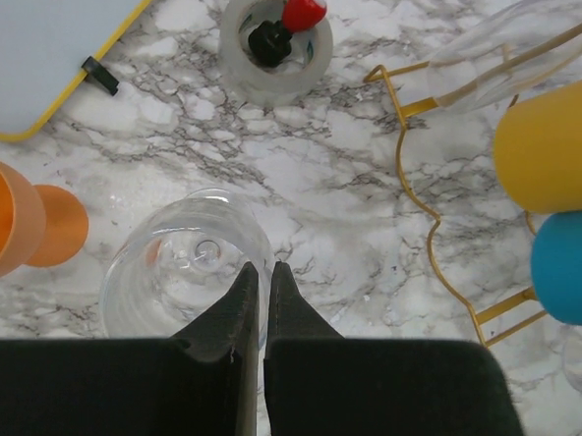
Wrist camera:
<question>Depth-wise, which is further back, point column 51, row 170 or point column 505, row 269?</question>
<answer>point column 505, row 269</answer>
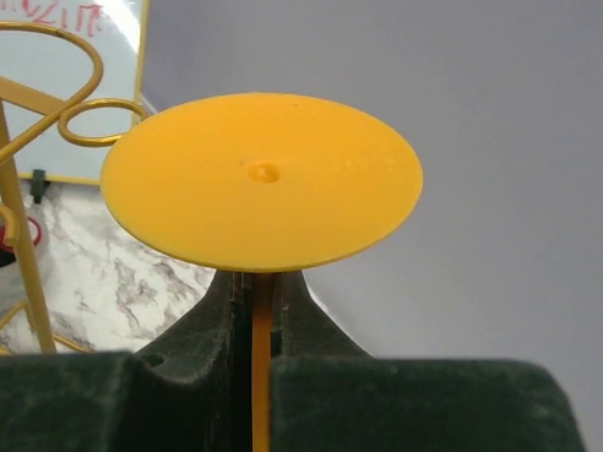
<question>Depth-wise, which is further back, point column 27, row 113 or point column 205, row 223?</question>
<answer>point column 27, row 113</answer>
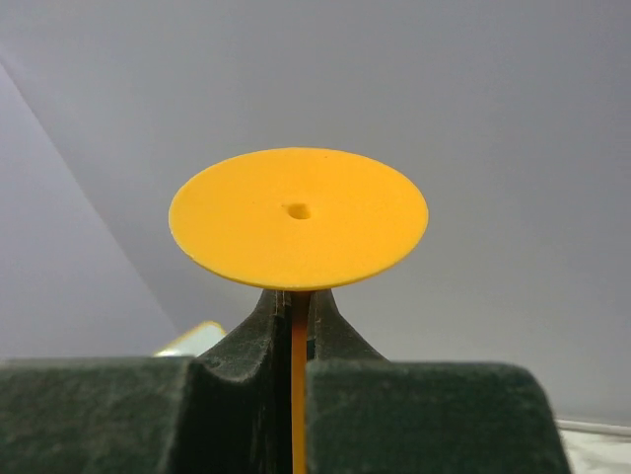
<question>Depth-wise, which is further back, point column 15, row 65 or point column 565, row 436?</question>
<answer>point column 15, row 65</answer>
